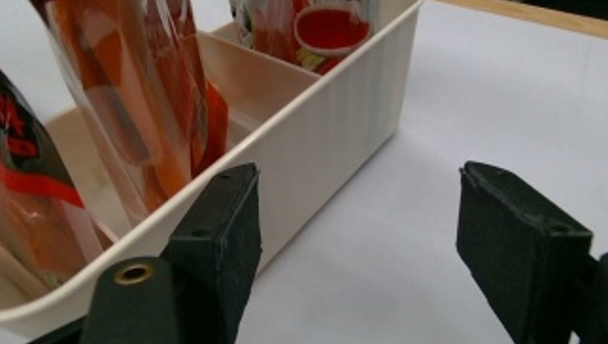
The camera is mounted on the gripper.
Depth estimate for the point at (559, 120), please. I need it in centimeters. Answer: roughly 26.7 cm
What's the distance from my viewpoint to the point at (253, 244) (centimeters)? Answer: roughly 8.9 cm
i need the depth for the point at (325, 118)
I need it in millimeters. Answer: roughly 179 mm
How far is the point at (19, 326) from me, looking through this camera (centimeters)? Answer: roughly 11.0 cm
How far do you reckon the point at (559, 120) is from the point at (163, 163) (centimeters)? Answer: roughly 25.8 cm
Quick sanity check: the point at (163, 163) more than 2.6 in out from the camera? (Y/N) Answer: Y
